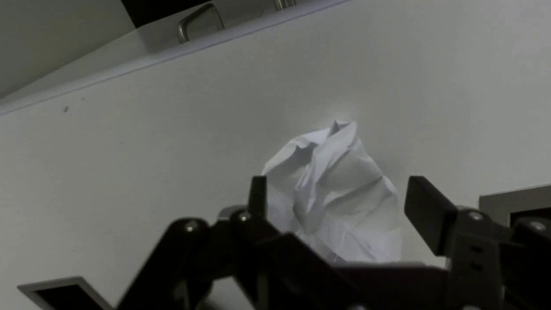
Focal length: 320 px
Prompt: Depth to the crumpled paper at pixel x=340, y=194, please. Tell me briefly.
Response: Close to 17.4 cm.

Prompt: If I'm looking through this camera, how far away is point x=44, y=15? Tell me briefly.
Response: I'd say 58.0 cm.

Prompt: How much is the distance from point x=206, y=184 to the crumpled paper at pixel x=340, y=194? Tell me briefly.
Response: Looks like 8.3 cm.

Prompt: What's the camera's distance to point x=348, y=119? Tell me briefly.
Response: That's 16.7 cm.

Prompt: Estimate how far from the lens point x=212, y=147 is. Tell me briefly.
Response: Estimated at 18.3 cm.

